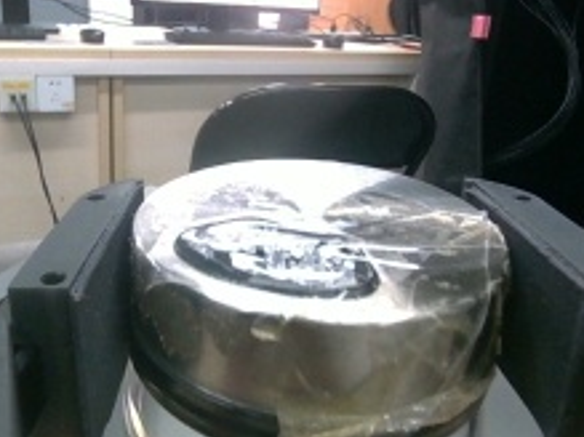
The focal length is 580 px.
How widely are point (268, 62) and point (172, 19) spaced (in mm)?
422

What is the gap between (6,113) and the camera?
137.5cm

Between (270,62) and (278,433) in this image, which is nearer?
(278,433)

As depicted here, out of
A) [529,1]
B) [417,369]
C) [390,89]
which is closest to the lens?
[417,369]

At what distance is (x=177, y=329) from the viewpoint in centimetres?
7.8

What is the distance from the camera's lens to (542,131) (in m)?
1.519

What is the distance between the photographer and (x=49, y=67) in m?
1.383

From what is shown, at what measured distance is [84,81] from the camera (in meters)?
1.447

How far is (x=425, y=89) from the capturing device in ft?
5.337

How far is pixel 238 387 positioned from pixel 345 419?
1.4cm

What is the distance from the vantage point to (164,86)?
156.8 cm

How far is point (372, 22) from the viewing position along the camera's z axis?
7.208 ft

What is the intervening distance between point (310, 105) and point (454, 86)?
0.684m

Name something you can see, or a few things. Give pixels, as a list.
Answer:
- steel-lidded jar (316, 275)

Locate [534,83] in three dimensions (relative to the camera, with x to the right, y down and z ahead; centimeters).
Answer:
(62.2, -34.9, 152.8)

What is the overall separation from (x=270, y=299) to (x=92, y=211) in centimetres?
3.5

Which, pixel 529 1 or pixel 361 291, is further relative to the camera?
pixel 529 1

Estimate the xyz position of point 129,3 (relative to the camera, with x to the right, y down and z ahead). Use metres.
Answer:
(-0.523, -0.690, 1.789)
